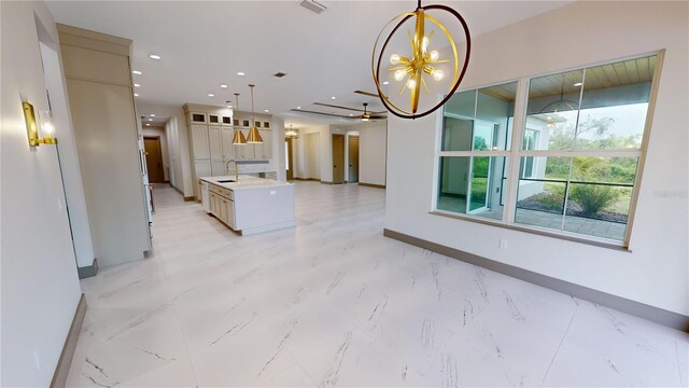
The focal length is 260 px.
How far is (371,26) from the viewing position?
9.68 ft

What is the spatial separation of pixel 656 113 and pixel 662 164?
418 mm

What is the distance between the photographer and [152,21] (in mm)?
2781

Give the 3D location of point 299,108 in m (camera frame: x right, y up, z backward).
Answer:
(-1.39, 2.67, -8.07)

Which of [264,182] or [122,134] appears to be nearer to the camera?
[122,134]

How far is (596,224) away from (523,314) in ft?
5.05

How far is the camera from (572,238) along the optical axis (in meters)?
2.62

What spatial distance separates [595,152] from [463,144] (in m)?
1.36

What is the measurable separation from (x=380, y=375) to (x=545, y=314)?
1.71m

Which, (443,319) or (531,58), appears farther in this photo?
(531,58)

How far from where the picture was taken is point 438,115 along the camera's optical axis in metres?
3.58

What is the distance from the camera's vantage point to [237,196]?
14.4 feet

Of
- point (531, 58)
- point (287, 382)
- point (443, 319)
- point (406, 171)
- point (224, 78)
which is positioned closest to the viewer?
point (287, 382)

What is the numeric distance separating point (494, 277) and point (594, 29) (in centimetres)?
261

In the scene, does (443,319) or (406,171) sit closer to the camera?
(443,319)

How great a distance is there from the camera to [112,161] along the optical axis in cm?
323

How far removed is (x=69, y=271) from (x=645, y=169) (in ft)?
16.2

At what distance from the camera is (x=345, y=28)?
2992mm

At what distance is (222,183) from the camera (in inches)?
198

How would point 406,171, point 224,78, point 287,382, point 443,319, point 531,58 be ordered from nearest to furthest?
point 287,382
point 443,319
point 531,58
point 406,171
point 224,78

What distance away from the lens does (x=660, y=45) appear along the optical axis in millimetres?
2098

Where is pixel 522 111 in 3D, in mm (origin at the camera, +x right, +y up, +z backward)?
(1989, 920, -2893)

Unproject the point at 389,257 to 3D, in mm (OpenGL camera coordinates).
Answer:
(626, -882, -3629)
